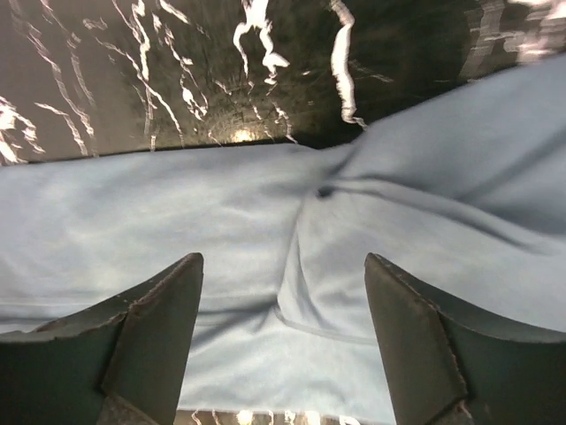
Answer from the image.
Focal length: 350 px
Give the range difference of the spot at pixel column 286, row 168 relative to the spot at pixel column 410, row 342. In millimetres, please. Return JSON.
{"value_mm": 111}

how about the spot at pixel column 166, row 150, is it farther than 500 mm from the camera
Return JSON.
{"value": false}

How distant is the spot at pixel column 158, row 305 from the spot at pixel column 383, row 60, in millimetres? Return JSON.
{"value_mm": 159}

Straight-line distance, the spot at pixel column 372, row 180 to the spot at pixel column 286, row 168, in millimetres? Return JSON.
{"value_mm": 51}

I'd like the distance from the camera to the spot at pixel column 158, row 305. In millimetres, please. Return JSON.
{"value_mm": 99}

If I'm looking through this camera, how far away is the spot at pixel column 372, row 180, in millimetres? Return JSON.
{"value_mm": 202}

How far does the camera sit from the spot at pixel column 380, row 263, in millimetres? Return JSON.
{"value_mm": 130}

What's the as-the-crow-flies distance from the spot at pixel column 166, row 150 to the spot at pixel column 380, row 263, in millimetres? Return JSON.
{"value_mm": 163}

